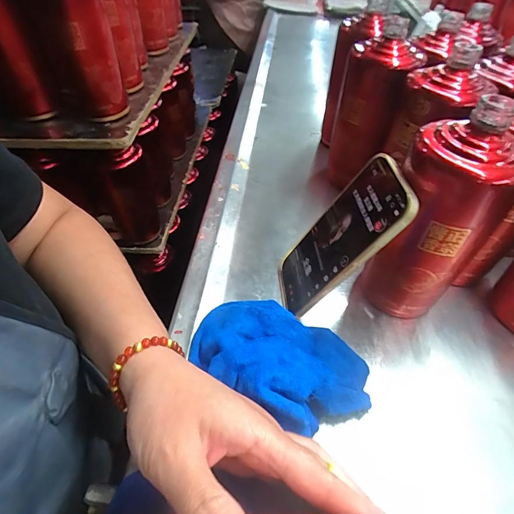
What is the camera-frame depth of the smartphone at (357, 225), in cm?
31.1
